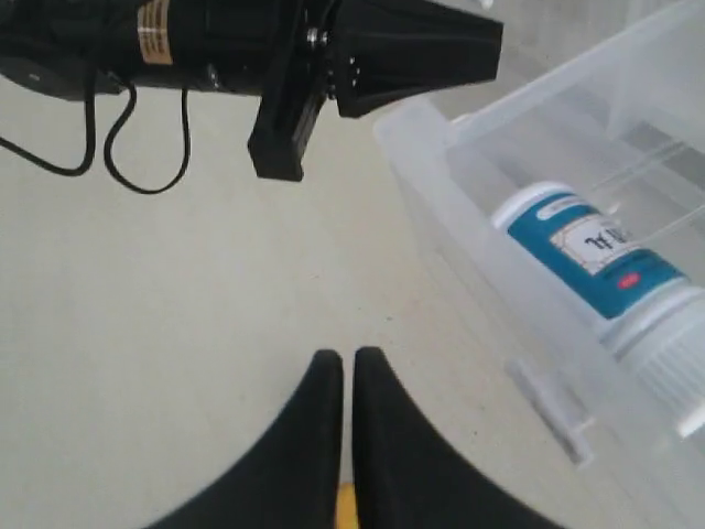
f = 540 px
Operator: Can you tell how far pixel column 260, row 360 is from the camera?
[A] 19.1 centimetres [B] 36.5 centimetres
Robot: B
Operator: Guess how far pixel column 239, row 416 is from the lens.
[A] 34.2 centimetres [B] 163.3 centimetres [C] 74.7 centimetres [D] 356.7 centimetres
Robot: A
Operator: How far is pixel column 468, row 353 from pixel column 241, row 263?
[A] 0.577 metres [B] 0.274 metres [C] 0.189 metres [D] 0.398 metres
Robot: C
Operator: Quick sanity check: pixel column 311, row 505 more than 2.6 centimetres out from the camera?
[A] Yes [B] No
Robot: A
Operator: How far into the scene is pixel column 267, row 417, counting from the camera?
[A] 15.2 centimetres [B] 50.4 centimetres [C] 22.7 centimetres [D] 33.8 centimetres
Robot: D
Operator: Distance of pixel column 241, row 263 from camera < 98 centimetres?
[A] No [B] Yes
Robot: B
